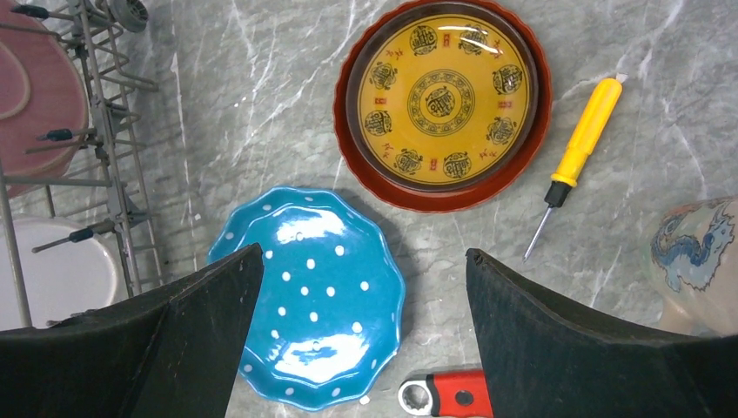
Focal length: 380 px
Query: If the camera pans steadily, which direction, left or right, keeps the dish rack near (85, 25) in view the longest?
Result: left
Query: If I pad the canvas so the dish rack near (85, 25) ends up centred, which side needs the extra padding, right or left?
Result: left
